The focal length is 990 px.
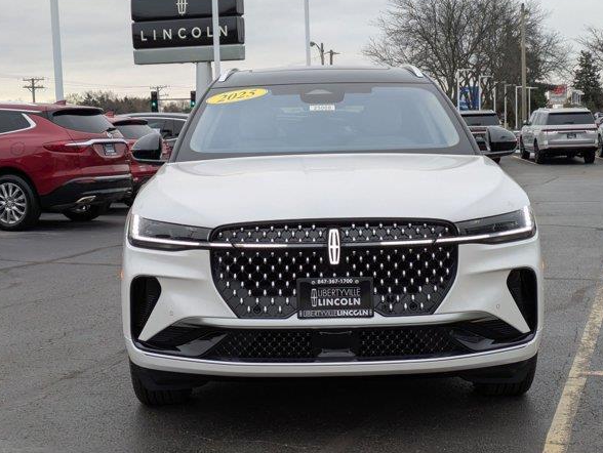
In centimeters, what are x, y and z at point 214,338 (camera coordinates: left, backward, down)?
(36, -408, 47)

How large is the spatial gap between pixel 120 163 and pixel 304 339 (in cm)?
1065

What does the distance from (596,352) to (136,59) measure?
3436 cm

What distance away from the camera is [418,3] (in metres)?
61.0

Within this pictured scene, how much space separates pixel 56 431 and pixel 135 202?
1115mm

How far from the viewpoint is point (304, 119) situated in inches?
222

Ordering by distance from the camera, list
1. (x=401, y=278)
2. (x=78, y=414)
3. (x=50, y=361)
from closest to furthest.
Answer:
(x=401, y=278) < (x=78, y=414) < (x=50, y=361)

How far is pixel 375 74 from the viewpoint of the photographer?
608 cm

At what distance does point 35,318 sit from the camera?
7.41 m

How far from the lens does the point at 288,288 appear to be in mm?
4042

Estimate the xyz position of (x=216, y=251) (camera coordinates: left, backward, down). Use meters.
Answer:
(0.35, -4.06, 0.10)

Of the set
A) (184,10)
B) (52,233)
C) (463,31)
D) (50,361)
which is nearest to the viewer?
(50,361)

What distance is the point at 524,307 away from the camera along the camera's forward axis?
423 cm

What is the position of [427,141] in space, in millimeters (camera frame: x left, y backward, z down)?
(-697, -5469, -469)

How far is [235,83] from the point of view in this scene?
19.8 feet

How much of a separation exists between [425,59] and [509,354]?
59.3 meters

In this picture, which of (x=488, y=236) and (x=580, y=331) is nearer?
(x=488, y=236)

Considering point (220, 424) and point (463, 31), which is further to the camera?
point (463, 31)

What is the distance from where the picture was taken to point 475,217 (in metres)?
4.11

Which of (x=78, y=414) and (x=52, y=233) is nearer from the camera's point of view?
(x=78, y=414)

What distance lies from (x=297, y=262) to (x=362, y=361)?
19.0 inches

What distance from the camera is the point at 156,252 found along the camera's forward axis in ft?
13.7

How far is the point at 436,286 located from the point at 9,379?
8.93 ft
